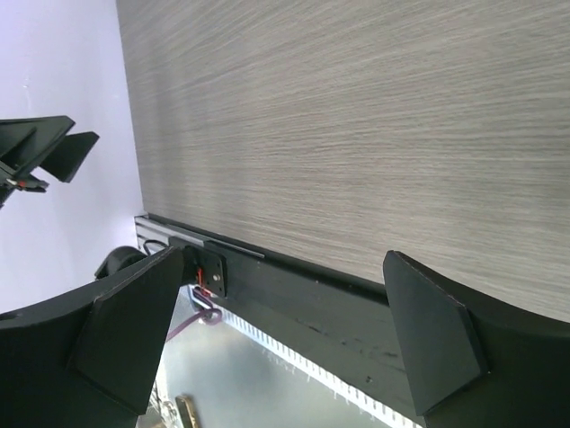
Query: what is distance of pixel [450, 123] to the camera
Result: 25.4 cm
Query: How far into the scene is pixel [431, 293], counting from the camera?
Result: 10.2 cm
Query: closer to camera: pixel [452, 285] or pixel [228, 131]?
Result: Pixel [452, 285]
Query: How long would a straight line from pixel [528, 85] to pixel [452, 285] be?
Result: 18.1 cm
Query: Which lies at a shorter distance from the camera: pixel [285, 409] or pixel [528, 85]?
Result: Pixel [528, 85]
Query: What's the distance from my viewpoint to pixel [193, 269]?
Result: 58.9 cm
